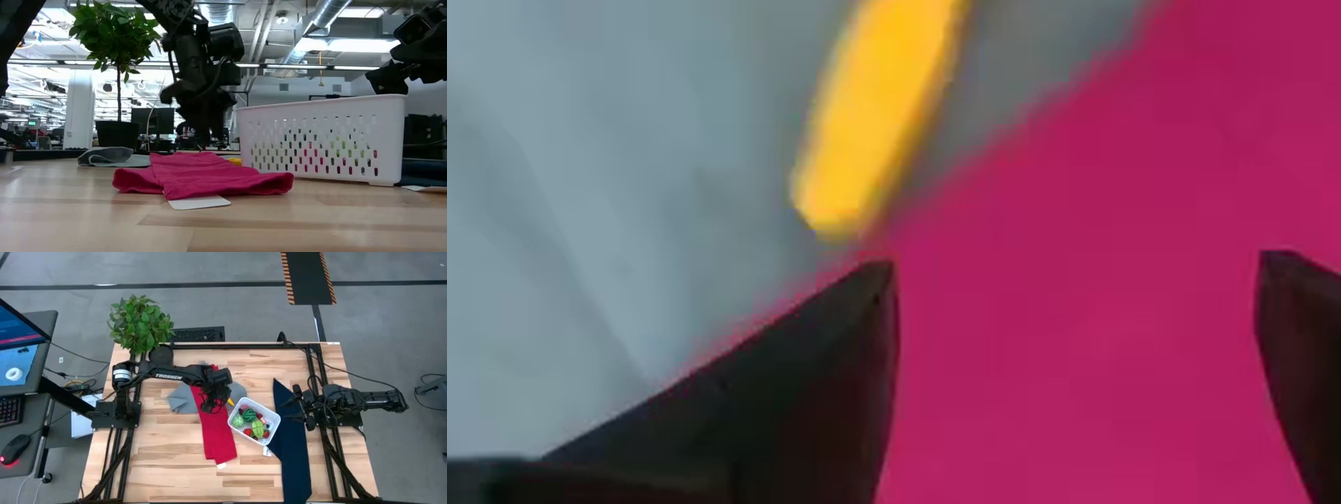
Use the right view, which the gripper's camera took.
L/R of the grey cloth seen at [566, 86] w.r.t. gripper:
Left.
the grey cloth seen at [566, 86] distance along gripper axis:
5.5 centimetres.
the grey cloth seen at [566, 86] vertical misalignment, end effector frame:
Up 1.1 centimetres.
